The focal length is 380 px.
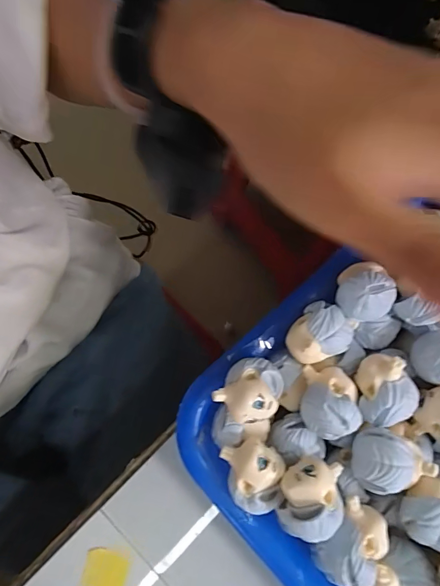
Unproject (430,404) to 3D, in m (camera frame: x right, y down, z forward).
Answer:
(0.085, 0.045, 0.153)

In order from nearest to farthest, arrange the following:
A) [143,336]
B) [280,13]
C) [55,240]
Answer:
[280,13] → [55,240] → [143,336]

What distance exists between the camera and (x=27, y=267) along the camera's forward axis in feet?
0.908

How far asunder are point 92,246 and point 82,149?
1.940 feet

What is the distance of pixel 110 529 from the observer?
0.595ft

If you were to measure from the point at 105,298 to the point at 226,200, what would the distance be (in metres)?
0.565

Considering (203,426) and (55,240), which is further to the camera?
(55,240)

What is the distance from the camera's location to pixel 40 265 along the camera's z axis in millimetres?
282

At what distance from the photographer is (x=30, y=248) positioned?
278mm

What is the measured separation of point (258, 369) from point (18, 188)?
25.8cm

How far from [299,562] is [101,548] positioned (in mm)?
92

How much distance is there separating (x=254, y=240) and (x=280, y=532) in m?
0.721

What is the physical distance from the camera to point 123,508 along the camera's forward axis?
0.604 feet

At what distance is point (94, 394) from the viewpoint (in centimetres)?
30.5

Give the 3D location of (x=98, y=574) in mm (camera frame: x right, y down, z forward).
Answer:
(-57, 132, 177)

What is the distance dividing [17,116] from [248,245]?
2.134 feet

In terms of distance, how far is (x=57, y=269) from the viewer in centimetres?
29.1

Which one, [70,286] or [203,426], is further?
[70,286]

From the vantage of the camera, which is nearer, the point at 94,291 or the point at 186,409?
the point at 186,409

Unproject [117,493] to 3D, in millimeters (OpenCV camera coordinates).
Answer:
(-50, 99, 186)

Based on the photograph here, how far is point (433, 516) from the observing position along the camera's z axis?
137mm

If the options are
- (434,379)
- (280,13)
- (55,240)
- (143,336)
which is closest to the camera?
(280,13)

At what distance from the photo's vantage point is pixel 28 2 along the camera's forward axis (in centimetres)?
19.8
